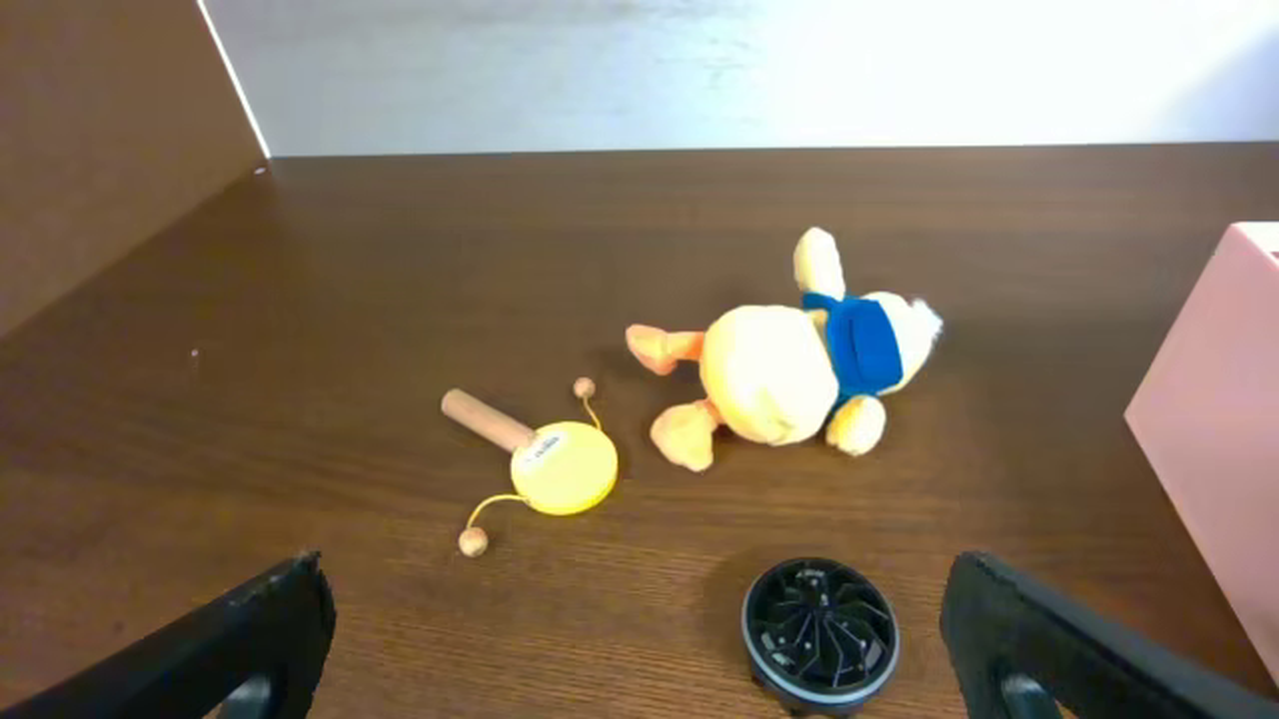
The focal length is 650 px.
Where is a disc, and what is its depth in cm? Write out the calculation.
Pixel: (820, 632)
Edge pixels: (744, 636), (898, 636)
Apparent span = 898 - 744 = 154 px
Real span ≈ 5.1 cm
Distance = focal length · real span / apparent span = 650 · 5.1 / 154 = 21.5 cm
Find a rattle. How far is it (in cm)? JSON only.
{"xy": [540, 462], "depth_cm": 30.4}
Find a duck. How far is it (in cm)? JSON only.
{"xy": [790, 370], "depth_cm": 28.2}
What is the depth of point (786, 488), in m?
0.30
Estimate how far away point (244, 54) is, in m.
0.63
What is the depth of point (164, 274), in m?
0.51
